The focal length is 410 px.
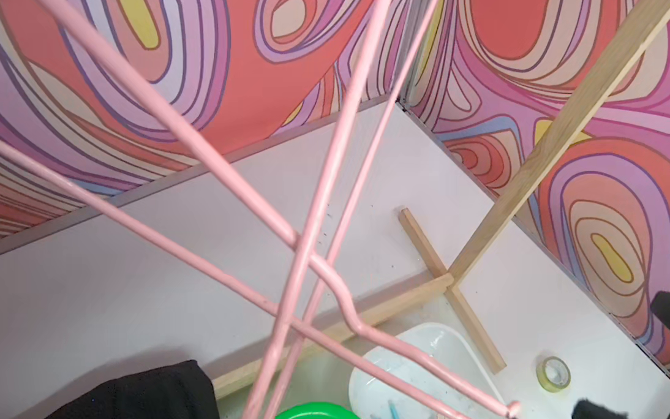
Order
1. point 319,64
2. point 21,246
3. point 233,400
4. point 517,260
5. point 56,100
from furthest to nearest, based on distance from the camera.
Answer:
point 319,64
point 517,260
point 21,246
point 56,100
point 233,400

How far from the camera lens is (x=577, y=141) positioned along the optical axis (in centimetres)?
60.4

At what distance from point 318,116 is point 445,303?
413 mm

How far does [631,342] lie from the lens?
57.5 centimetres

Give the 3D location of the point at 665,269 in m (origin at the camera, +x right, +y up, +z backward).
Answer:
(0.505, -0.084, -0.548)

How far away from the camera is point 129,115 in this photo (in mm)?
607

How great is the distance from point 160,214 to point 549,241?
0.653m

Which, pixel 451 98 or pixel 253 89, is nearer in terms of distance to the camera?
pixel 253 89

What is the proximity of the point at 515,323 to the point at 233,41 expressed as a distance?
561 millimetres

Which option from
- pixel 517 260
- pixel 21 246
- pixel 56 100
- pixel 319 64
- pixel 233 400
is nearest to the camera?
pixel 233 400

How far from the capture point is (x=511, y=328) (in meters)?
0.573

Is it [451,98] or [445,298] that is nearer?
[445,298]

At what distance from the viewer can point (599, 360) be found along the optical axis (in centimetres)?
55.2

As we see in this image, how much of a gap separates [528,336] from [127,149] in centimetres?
62.9

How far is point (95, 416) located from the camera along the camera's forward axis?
0.408 m

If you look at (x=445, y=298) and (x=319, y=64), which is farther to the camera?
(x=319, y=64)

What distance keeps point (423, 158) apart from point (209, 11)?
402 mm

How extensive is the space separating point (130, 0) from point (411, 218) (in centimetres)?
44.5

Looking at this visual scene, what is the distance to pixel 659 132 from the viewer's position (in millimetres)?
498

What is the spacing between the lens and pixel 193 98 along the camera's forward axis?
64.5 centimetres

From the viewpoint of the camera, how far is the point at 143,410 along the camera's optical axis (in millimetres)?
414

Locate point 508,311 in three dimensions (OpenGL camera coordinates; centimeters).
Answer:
(26.9, -14.8, -58.9)

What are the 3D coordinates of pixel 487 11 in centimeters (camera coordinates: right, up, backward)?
(25.8, 30.6, -67.4)
